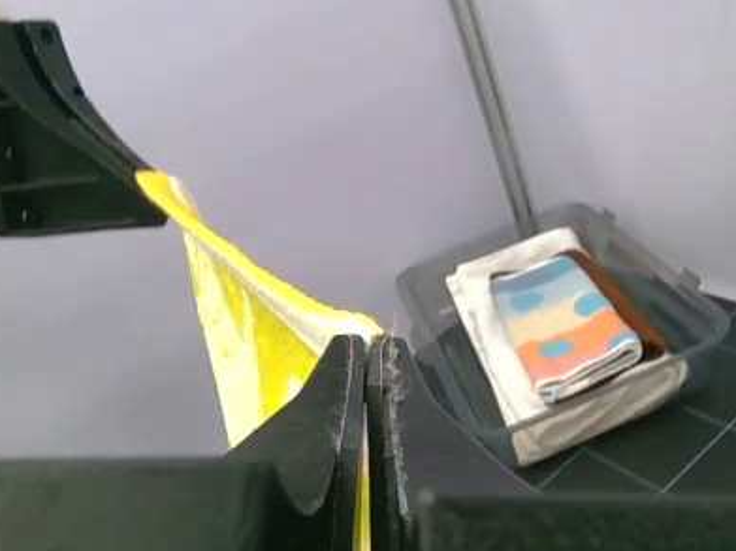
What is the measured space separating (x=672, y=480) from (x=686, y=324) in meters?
0.191

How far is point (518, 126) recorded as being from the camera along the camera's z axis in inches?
43.87

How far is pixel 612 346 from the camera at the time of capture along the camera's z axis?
2.635 feet

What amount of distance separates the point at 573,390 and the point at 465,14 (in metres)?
0.563

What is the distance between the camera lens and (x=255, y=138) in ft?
3.087

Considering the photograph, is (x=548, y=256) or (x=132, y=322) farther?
(x=548, y=256)

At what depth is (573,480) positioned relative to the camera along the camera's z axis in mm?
768

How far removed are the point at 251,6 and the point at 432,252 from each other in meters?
0.448

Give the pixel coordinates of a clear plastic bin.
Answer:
[624,399]

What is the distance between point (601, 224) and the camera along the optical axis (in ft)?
3.437

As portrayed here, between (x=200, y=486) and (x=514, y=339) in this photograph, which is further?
(x=514, y=339)

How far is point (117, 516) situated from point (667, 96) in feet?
3.053

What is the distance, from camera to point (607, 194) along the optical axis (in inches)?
40.70

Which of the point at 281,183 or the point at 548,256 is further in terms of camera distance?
the point at 548,256

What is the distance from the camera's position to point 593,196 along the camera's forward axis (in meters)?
1.058

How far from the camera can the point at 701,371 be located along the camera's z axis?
2.592ft

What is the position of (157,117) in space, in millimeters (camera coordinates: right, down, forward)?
(-249, -187, 872)

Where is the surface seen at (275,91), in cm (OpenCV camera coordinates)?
(-11.7, -23.6, 94.1)
